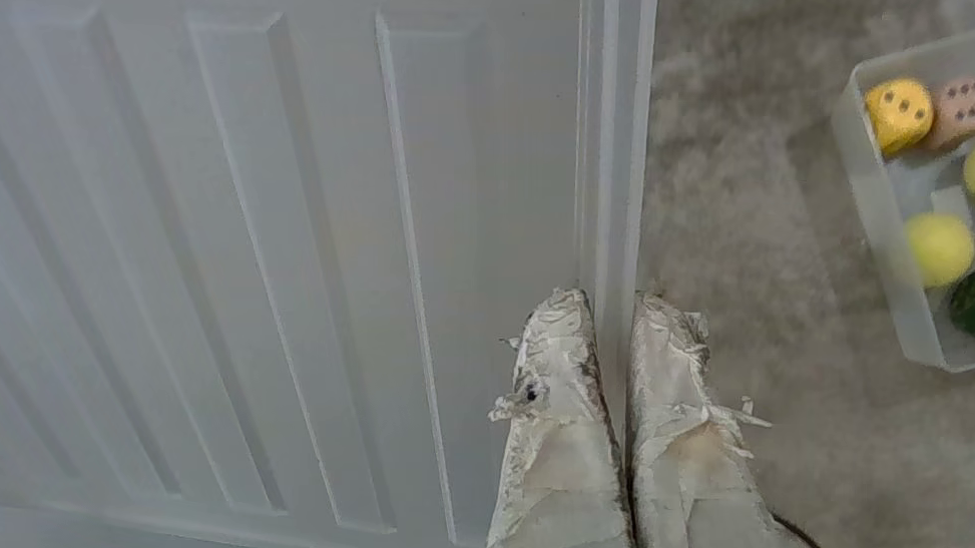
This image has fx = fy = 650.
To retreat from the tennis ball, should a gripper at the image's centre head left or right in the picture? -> left
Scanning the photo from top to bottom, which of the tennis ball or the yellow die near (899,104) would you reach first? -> the yellow die
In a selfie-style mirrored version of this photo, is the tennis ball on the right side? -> no
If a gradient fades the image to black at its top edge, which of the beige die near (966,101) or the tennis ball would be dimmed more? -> the beige die
